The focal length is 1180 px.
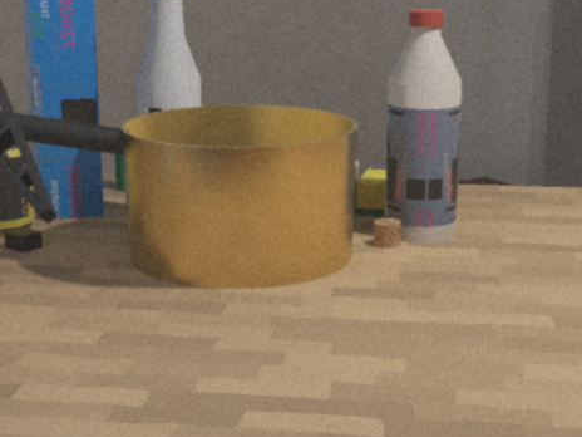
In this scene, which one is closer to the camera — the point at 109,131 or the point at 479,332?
the point at 479,332

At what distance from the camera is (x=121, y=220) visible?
45.13 inches

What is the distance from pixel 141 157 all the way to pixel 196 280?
108 mm

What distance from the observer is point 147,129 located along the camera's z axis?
3.461 feet

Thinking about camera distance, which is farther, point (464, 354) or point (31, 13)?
point (31, 13)

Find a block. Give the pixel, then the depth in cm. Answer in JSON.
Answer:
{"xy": [23, 239], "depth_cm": 103.8}

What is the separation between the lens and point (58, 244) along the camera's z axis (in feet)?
3.499

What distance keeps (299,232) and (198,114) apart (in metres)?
0.205

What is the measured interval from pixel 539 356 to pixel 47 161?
54.2cm

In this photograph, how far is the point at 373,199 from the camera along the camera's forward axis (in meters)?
1.155

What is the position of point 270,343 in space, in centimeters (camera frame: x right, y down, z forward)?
(-1.4, 8.7, 82.6)

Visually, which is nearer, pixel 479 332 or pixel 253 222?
pixel 479 332

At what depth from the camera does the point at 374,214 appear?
1.158 meters

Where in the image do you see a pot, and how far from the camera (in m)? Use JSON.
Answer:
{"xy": [218, 190], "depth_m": 0.920}

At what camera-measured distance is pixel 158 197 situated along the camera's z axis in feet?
3.097

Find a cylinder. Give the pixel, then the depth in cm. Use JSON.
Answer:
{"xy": [386, 232], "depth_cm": 104.9}

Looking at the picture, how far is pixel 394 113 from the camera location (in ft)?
3.458

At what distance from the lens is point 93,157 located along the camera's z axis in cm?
114.3

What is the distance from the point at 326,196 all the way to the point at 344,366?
0.205m

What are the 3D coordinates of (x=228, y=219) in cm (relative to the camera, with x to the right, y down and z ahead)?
(-4.9, 0.0, 92.6)
